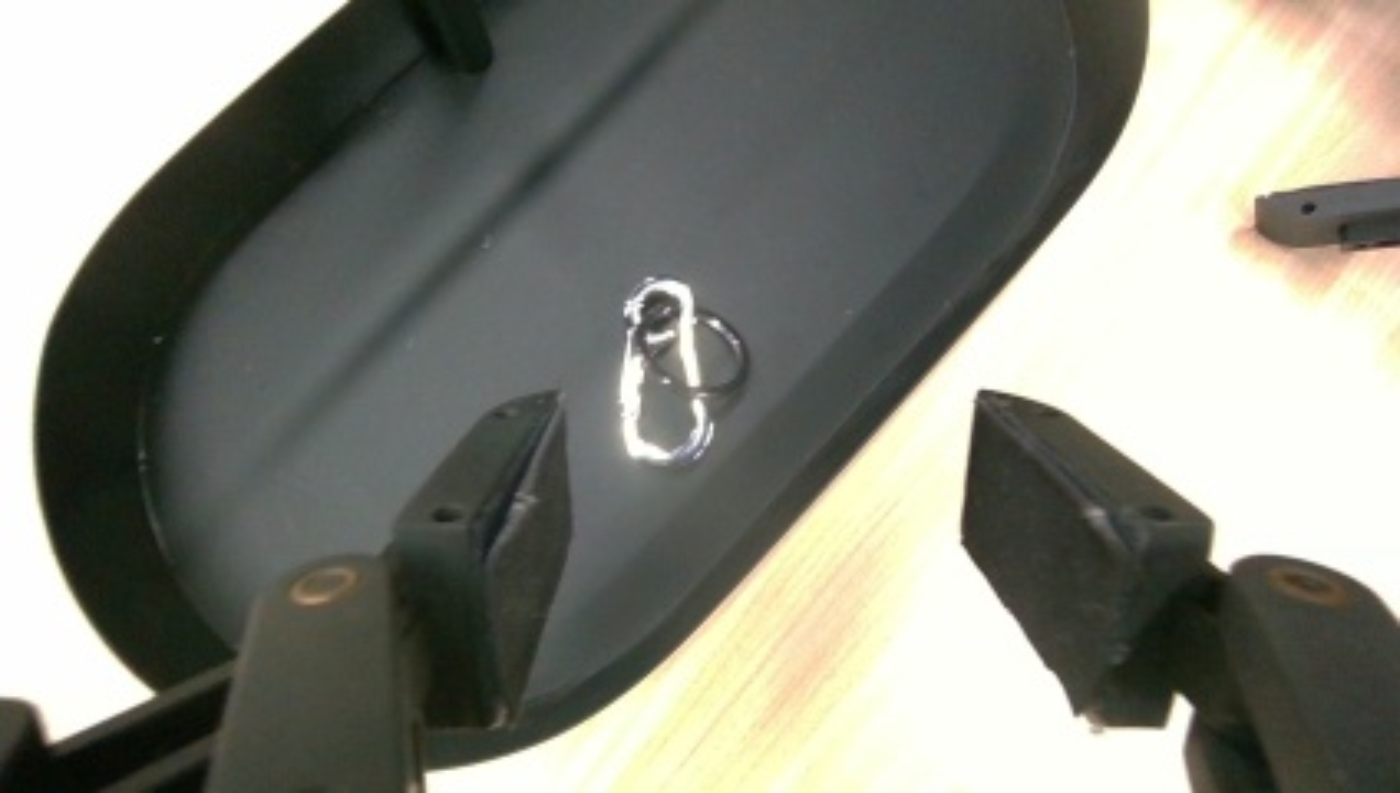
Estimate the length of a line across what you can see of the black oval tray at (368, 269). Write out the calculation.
Real size ≈ 16.3 cm
Edges: (308, 39), (814, 495)
Apparent size = √((814 − 308)² + (495 − 39)²) = 681 px
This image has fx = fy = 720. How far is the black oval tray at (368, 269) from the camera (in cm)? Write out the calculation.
Depth = focal length × real size ÷ apparent size = 720 × 16.3 ÷ 681 = 17.2 cm
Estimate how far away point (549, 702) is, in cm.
17.7
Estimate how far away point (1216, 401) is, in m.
0.202
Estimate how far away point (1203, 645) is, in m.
0.067
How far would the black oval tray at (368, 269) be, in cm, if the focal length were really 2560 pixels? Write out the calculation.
Depth = focal length × real size ÷ apparent size = 2560 × 16.3 ÷ 681 = 61.3 cm
